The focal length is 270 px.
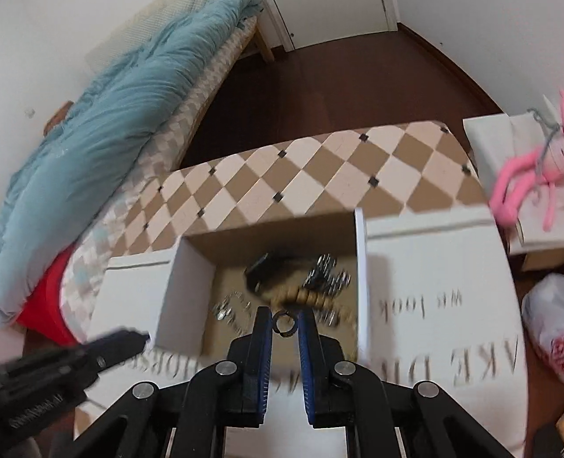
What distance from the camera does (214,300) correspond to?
0.291m

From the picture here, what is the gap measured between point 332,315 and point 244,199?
20.2cm

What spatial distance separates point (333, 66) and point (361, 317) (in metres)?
1.719

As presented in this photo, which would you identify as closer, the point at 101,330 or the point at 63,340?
the point at 101,330

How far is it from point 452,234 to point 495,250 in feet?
0.166

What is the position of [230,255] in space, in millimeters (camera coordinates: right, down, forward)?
(-55, 28, 287)

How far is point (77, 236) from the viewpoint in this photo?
42.6 cm

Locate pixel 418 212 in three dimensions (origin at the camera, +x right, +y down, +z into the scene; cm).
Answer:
(14.5, -1.9, 26.3)

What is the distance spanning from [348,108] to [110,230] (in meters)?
1.106

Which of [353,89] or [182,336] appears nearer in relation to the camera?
[182,336]

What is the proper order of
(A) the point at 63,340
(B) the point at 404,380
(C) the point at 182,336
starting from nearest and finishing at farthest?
1. (B) the point at 404,380
2. (C) the point at 182,336
3. (A) the point at 63,340

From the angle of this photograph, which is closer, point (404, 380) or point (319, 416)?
point (319, 416)

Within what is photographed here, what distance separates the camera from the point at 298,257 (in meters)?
0.264

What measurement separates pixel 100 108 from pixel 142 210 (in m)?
0.310

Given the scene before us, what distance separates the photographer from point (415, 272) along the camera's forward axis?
0.761ft

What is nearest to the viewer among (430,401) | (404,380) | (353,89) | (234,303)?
(430,401)

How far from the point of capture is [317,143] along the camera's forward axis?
14.82 inches

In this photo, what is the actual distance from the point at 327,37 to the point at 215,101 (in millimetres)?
1036

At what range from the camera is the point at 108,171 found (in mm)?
464

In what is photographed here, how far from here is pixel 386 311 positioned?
22.3 cm

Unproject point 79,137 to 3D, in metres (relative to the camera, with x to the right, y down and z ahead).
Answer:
(-0.429, -0.203, 0.435)

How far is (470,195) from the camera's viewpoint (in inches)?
9.83

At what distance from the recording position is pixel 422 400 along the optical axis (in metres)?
0.059
